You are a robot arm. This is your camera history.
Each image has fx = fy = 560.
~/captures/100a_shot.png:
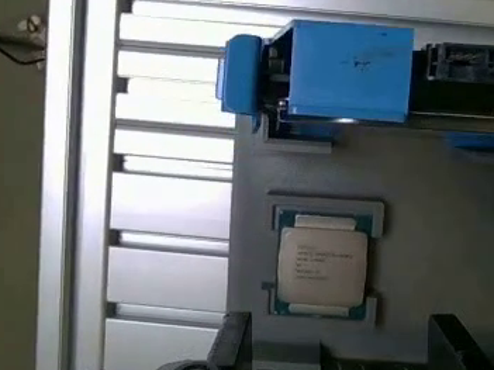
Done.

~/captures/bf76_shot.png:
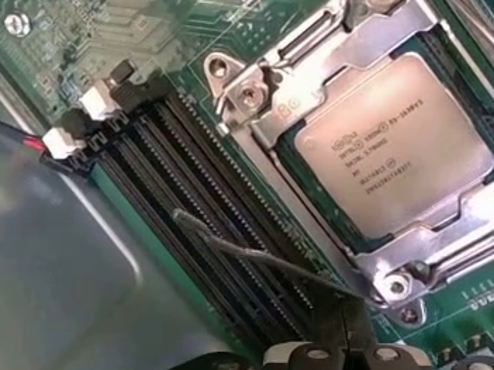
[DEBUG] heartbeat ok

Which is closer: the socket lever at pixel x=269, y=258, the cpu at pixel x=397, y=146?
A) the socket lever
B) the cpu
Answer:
B
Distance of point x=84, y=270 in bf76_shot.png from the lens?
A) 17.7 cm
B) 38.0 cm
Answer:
A
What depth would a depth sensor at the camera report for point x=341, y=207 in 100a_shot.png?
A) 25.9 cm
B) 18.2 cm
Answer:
A
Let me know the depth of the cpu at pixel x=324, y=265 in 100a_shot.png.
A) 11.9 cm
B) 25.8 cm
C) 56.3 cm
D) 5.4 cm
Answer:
B
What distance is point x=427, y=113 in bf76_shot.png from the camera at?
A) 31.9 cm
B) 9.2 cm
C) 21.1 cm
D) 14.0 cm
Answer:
D
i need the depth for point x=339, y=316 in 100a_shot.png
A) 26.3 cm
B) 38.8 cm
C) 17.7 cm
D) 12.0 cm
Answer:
A
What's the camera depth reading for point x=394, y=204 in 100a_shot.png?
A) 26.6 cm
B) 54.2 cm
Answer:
A
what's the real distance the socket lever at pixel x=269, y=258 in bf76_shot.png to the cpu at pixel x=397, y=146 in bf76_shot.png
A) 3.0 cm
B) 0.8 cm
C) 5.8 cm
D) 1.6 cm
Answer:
C
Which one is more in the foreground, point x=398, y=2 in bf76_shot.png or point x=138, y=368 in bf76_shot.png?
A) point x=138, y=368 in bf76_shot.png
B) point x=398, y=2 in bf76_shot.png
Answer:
B
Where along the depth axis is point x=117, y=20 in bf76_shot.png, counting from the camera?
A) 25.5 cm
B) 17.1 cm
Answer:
B
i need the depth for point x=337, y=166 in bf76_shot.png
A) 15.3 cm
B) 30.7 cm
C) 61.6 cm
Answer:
A
